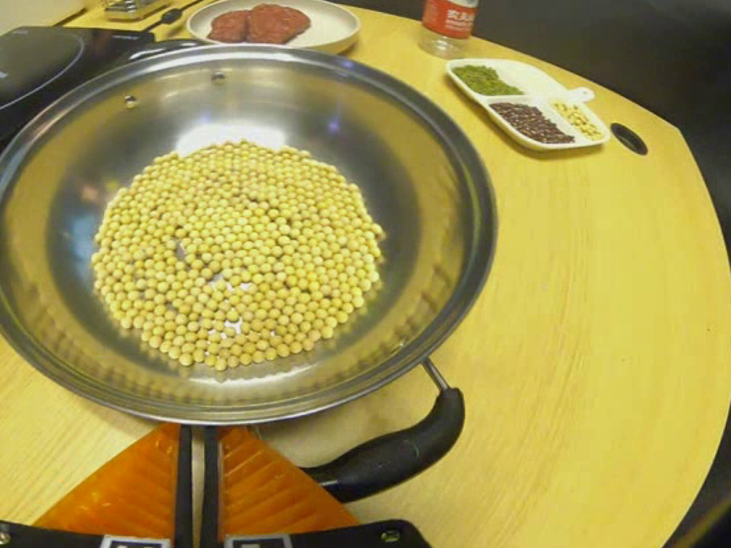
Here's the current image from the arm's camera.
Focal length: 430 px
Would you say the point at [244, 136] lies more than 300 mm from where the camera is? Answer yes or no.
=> no
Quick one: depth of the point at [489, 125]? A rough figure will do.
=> 38 cm
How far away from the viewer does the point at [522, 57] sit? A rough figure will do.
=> 51 cm
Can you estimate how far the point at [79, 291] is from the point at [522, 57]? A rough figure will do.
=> 62 cm
